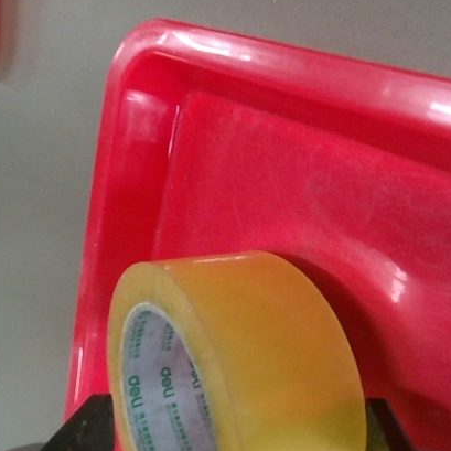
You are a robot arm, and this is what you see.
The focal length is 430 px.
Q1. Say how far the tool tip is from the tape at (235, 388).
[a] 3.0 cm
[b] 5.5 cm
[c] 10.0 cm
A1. b

